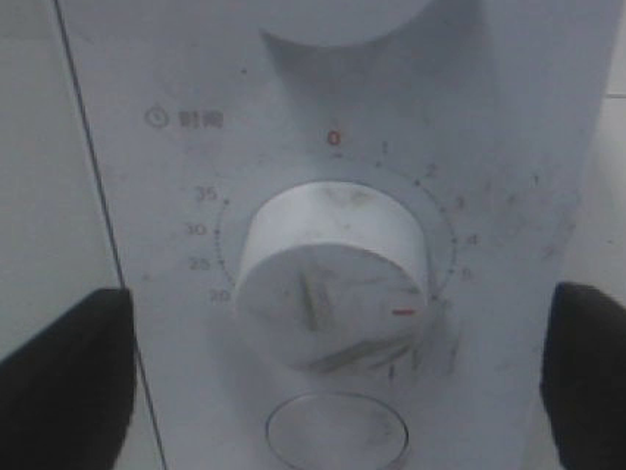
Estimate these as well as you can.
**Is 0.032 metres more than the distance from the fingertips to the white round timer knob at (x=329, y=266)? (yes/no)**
Yes.

